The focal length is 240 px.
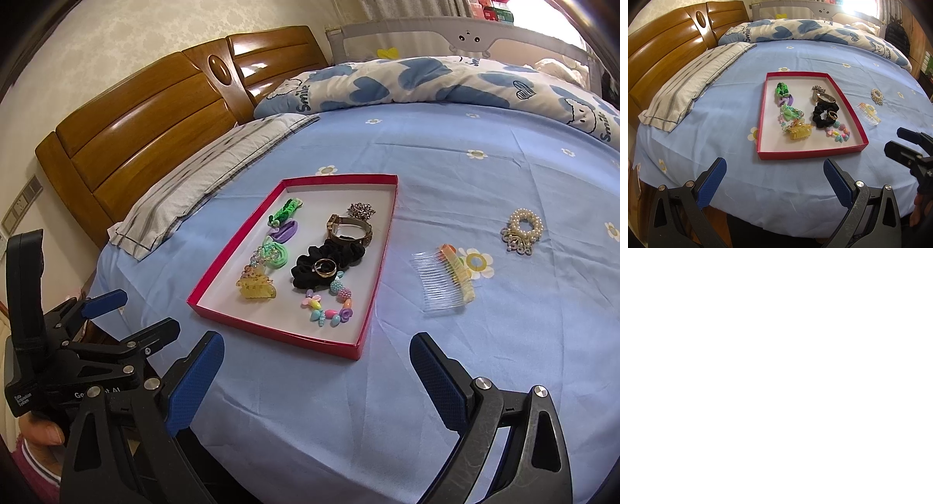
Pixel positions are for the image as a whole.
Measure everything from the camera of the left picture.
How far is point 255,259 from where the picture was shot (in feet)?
1.043

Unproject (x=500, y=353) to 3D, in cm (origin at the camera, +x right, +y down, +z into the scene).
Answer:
(15.9, 7.4, 15.0)

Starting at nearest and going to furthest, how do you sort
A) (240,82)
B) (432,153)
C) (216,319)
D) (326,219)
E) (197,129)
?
(216,319), (326,219), (432,153), (197,129), (240,82)

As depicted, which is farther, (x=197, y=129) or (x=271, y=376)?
(x=197, y=129)

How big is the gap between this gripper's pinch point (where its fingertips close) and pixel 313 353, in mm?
89

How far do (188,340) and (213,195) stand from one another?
416mm

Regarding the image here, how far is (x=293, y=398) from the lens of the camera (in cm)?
18.1

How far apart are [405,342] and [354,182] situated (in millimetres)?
281

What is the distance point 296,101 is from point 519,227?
0.907 meters

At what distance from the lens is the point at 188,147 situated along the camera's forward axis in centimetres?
79.6

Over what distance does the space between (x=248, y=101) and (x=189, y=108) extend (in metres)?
0.325

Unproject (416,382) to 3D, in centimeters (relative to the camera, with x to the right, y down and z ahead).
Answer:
(8.0, 9.2, 16.2)

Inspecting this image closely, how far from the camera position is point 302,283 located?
0.844 feet

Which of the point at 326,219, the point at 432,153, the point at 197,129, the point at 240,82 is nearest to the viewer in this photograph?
the point at 326,219

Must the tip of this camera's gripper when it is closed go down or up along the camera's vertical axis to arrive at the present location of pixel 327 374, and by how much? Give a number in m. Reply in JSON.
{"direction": "down", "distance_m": 0.055}

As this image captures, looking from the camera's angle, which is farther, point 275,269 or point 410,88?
point 410,88

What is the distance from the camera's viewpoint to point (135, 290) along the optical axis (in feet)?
1.209

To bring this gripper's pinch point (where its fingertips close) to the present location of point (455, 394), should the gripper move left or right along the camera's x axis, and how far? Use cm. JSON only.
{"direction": "right", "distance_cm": 4.6}

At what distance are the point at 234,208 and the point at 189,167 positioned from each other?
38.1 centimetres

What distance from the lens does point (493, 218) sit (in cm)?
25.4

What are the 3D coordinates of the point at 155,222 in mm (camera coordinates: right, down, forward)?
(-386, -106, 476)

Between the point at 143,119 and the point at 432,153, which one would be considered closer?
the point at 432,153

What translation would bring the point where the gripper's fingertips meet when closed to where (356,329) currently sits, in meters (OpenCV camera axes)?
(0.037, 0.022, 0.084)

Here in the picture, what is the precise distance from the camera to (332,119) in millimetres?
710

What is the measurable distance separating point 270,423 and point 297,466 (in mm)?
46

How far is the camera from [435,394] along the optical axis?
76 mm

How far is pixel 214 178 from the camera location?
1.842 ft
